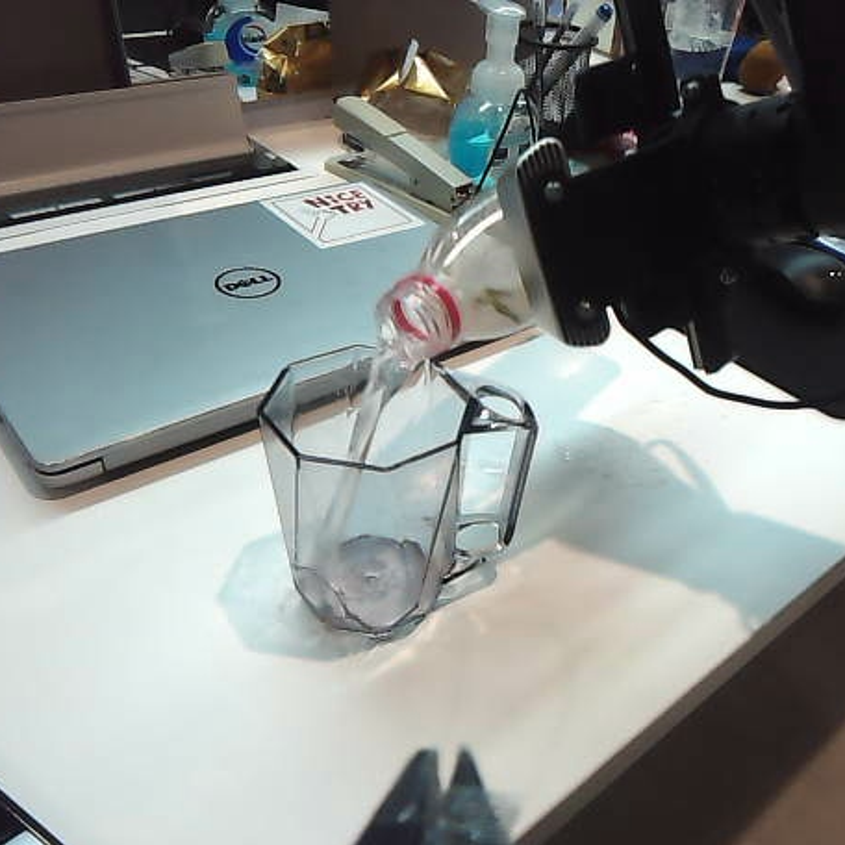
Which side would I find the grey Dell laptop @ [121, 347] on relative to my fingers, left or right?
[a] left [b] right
a
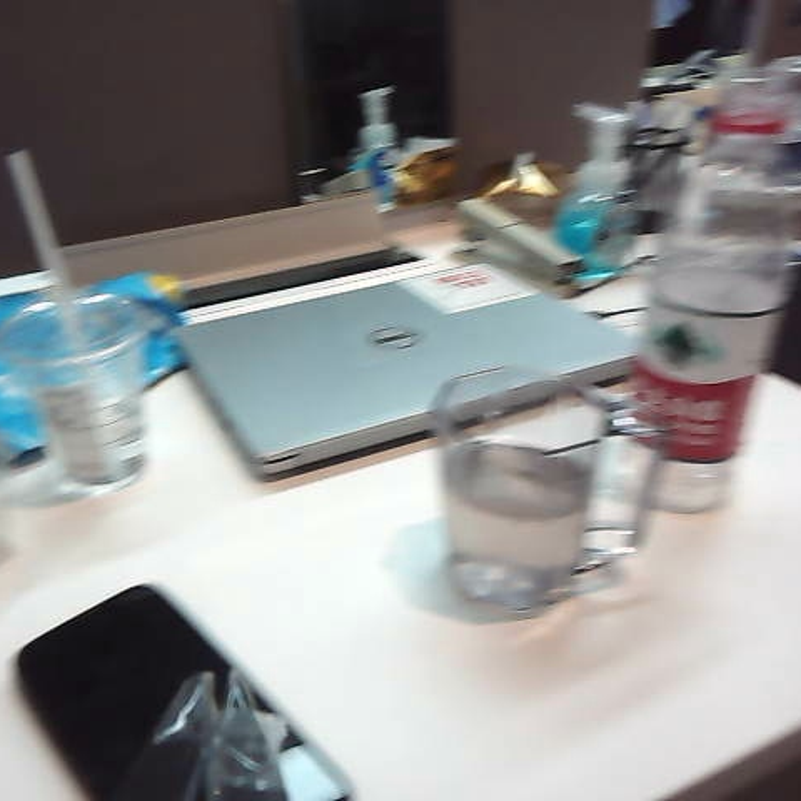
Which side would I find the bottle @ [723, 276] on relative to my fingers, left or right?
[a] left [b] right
b
